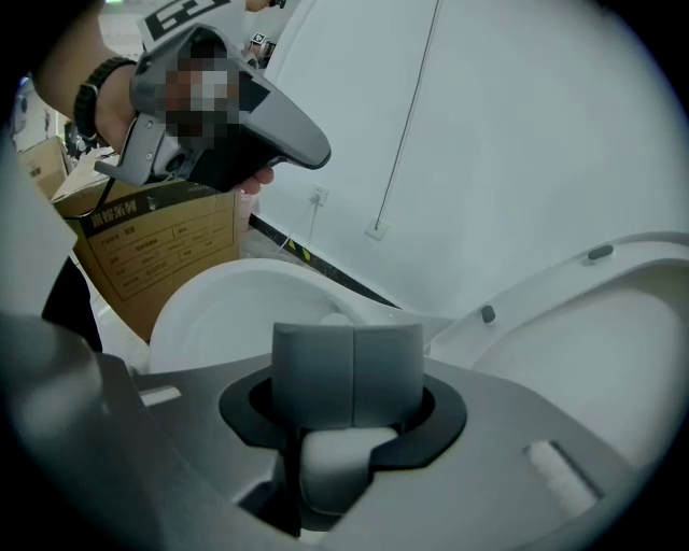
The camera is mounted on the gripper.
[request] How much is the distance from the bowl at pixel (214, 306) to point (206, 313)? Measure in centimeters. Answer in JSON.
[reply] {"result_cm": 2.2}
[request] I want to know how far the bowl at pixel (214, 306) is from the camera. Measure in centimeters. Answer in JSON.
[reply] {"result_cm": 26.0}
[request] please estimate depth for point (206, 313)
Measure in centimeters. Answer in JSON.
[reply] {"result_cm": 24.2}
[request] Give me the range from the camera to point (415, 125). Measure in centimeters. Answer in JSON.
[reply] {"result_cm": 47.8}
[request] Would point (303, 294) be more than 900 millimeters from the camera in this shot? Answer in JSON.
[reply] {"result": false}
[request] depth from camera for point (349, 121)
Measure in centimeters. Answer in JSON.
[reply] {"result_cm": 56.3}
